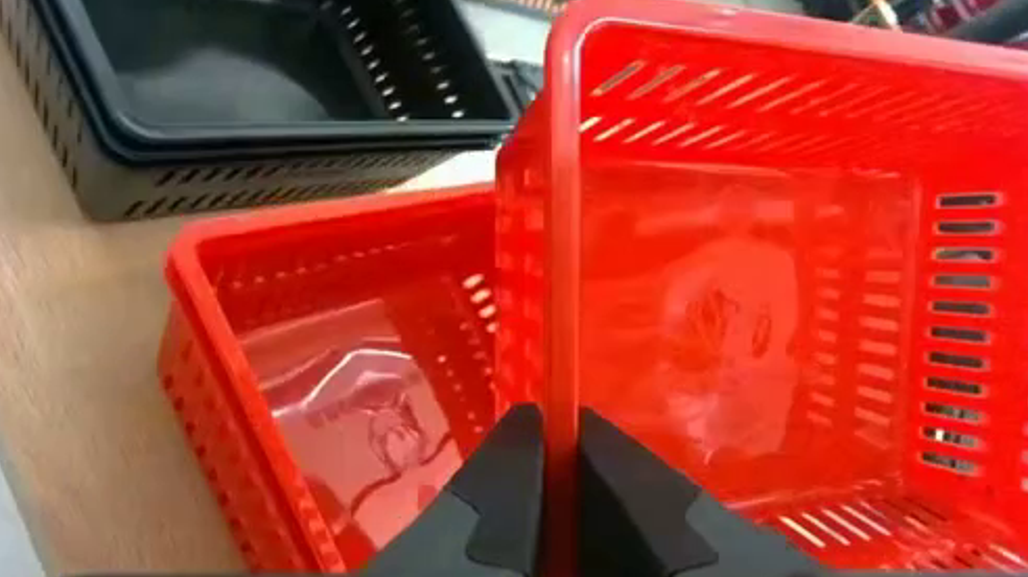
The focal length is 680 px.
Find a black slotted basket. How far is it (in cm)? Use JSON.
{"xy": [255, 67], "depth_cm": 26.0}
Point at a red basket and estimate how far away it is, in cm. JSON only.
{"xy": [826, 216], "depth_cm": 19.6}
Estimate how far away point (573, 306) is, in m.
0.092
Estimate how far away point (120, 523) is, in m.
0.173
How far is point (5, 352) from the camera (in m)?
0.171
